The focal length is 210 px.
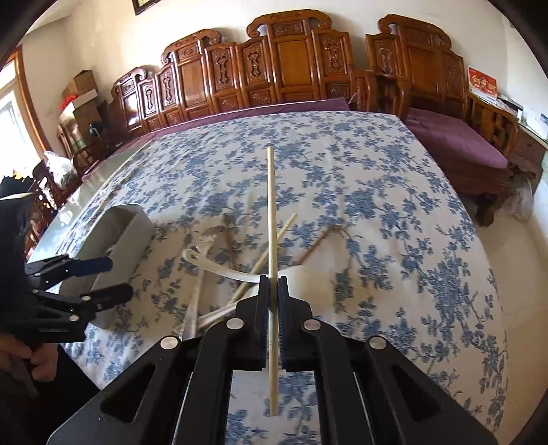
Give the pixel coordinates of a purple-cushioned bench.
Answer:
(455, 143)

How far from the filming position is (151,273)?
0.870 ft

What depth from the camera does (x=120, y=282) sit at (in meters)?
0.242

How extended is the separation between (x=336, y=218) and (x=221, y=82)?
1.344 m

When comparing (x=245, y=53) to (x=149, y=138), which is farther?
(x=149, y=138)

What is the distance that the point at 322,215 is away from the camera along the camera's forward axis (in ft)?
0.935

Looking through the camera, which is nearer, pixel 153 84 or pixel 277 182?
pixel 277 182

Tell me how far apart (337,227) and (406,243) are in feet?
0.310

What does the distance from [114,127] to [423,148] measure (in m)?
2.339

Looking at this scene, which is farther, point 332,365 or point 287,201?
point 287,201

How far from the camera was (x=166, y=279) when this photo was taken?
0.254 metres

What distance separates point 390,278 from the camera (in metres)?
0.203

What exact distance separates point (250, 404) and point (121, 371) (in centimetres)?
16.8

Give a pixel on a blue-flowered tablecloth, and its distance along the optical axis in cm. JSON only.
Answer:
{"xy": [359, 178], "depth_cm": 32.6}

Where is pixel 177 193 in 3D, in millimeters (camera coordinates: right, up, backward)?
(-194, 77, -394)

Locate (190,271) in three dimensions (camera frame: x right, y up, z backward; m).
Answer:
(-0.107, -0.053, -0.257)

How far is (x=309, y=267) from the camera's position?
233 mm

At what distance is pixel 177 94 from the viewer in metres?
1.205

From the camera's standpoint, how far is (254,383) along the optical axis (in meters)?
0.157

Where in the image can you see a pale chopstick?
(272, 213)

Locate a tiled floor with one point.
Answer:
(513, 274)
